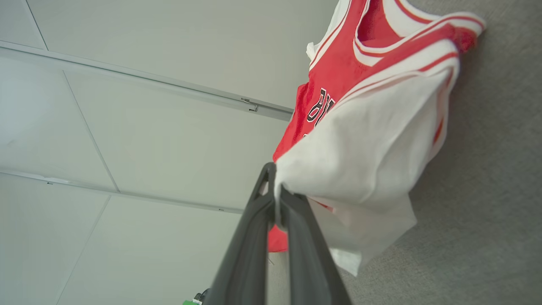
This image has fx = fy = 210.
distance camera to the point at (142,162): 39 inches
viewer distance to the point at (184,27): 24 inches
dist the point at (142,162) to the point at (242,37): 29 inches
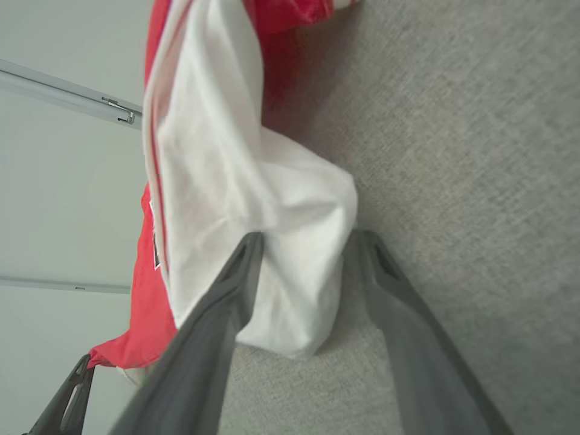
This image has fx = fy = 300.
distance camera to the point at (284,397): 5 inches
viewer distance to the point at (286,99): 6 inches
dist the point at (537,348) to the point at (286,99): 5 inches
